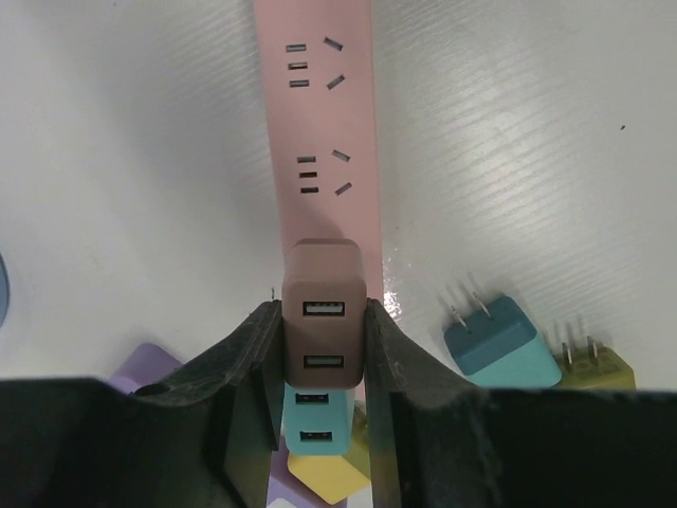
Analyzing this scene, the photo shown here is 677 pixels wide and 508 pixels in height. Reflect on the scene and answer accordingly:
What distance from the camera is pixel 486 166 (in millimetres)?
195

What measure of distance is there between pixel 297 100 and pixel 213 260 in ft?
0.314

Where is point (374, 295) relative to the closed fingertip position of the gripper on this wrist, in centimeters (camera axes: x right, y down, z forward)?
(1.9, 0.1, 3.9)

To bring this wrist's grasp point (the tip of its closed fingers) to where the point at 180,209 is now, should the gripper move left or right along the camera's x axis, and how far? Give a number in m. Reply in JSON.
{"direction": "left", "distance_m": 0.076}

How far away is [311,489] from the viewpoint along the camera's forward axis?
0.760ft

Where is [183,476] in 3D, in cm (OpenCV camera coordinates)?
(-2.0, 2.8, 5.2)

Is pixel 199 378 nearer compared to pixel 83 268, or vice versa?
pixel 199 378

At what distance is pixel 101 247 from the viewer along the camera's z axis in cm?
21.3

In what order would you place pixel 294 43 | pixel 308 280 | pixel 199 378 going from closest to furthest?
1. pixel 199 378
2. pixel 308 280
3. pixel 294 43

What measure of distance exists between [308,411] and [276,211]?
99 millimetres

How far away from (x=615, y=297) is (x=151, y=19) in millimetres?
261

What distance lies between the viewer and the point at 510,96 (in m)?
0.185

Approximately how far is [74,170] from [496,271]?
21.6cm

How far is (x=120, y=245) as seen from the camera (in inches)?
8.34

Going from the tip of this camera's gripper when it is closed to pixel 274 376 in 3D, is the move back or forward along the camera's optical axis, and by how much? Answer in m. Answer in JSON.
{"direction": "back", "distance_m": 0.056}

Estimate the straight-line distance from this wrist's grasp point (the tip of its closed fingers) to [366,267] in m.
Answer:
0.039

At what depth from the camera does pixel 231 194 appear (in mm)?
202

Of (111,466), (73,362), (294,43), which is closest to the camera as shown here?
(111,466)

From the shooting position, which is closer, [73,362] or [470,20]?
[470,20]

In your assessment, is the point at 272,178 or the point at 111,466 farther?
the point at 272,178

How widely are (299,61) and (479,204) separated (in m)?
0.106

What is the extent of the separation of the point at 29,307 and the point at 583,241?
0.296 metres

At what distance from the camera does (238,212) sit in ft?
0.673

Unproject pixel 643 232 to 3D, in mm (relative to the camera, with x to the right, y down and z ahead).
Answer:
(150, -13, 204)

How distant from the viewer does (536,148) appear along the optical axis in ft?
0.630

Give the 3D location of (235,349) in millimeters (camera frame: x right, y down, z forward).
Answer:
(-24, 20, 92)

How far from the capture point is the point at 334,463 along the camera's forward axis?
0.222 m
